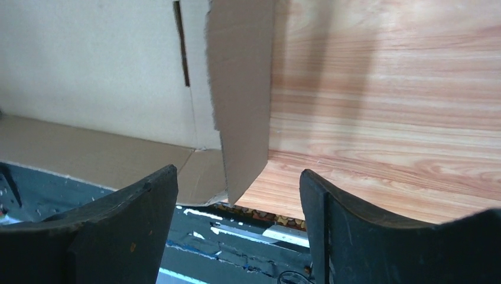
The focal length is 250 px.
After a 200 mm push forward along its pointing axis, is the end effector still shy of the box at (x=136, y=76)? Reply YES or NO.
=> NO
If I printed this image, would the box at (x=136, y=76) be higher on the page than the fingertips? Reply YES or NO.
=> YES
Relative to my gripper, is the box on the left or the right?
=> Left
